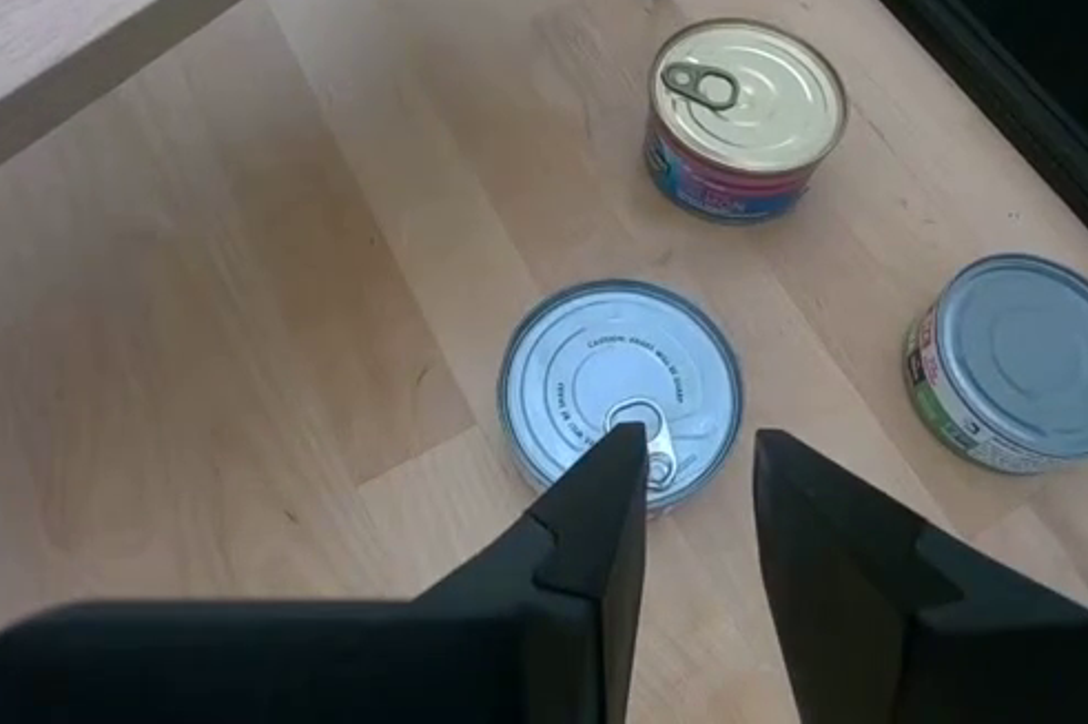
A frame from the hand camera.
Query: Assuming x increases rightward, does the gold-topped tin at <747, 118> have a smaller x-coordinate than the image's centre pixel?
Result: no
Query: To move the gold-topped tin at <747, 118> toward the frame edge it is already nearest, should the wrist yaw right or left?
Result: left
